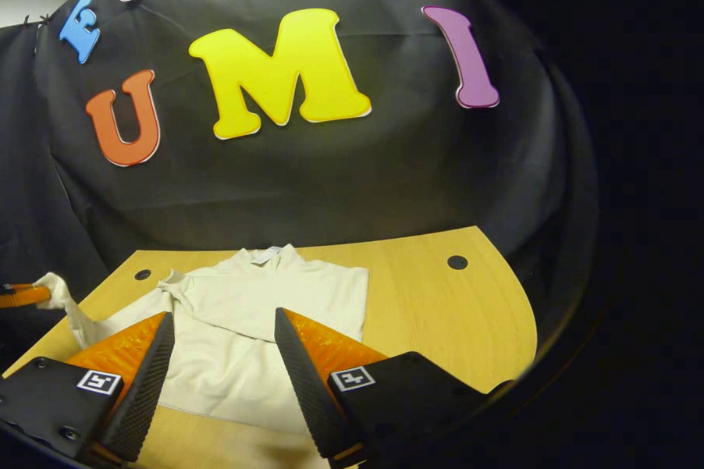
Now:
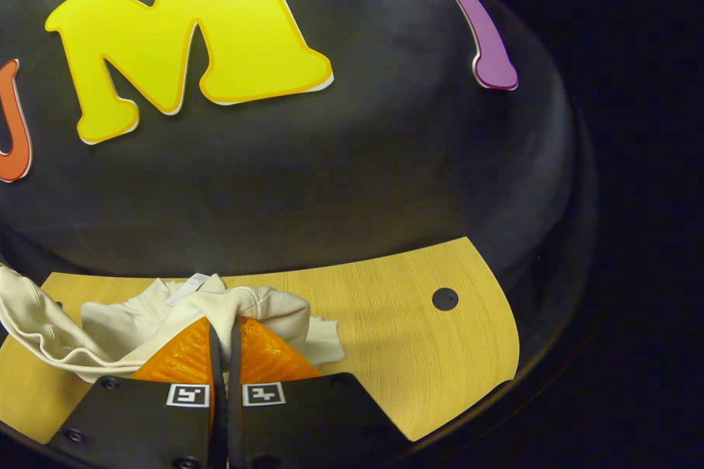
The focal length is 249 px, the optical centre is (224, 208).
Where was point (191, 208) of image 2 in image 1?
[283, 188]
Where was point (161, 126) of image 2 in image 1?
[273, 132]
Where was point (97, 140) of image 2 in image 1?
[228, 136]
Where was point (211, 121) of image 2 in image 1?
[304, 131]
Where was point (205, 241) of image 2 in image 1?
[287, 215]
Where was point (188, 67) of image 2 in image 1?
[293, 98]
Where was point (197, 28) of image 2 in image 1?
[299, 75]
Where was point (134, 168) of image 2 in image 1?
[249, 158]
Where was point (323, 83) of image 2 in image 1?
[365, 112]
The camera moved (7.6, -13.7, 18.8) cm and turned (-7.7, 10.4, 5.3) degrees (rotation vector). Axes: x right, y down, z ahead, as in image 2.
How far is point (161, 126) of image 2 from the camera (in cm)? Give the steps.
Same point in image 1: (273, 132)
Lens distortion: too large to triangulate
Depth ≈ 30.6 cm
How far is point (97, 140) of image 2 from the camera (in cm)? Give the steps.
Same point in image 1: (228, 136)
Lens distortion: too large to triangulate
Depth ≈ 33.5 cm
